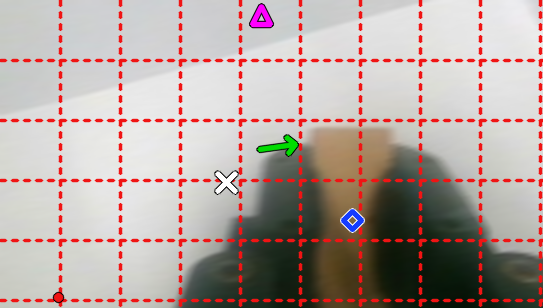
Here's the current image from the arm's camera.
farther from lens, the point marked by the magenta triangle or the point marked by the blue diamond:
The point marked by the magenta triangle
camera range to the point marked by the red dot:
0.11 metres
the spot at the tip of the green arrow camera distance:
0.12 metres
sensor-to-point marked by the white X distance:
0.12 metres
